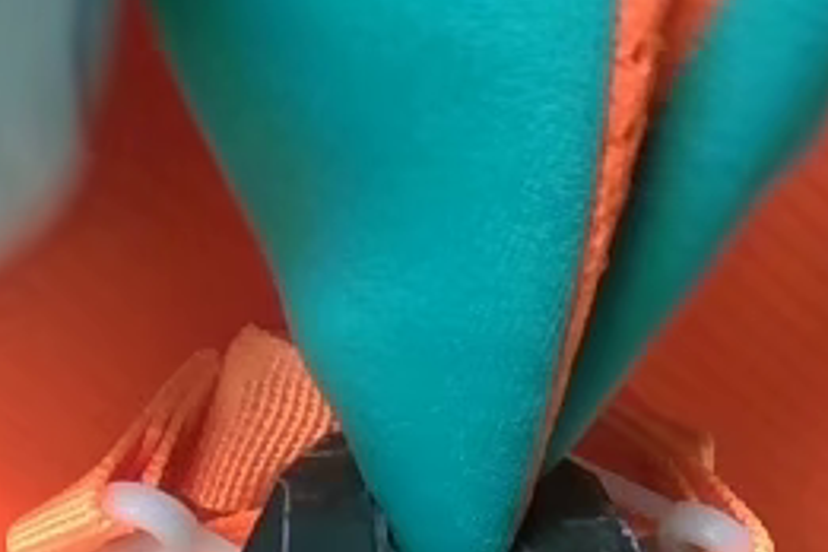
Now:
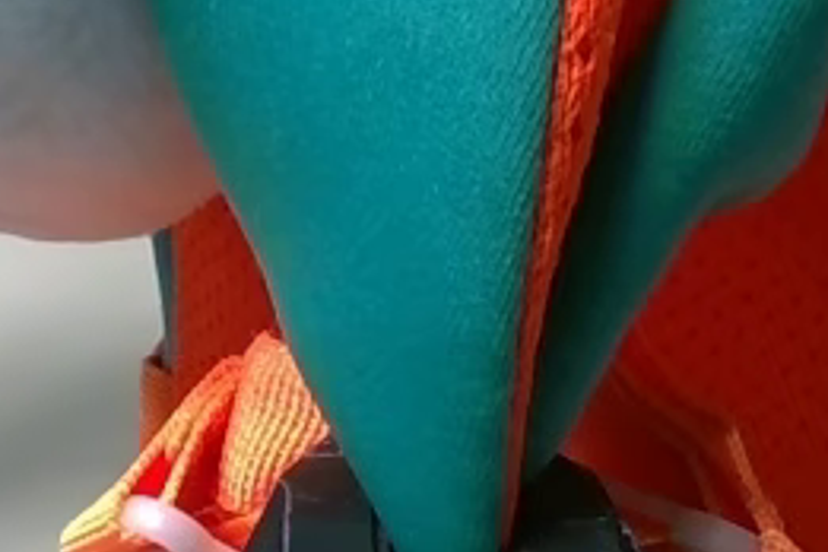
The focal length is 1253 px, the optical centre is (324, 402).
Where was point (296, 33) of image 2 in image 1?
moved
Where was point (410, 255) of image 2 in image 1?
moved
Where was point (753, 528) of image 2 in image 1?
moved
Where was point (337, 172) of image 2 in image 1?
moved
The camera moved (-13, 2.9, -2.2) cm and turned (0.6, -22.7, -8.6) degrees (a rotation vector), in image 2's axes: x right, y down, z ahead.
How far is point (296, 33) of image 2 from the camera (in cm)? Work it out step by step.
In image 1: it moved, so can't triangulate
Depth ≈ 10.4 cm
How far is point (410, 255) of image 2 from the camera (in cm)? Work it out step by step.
In image 1: it moved, so can't triangulate
Depth ≈ 10.2 cm
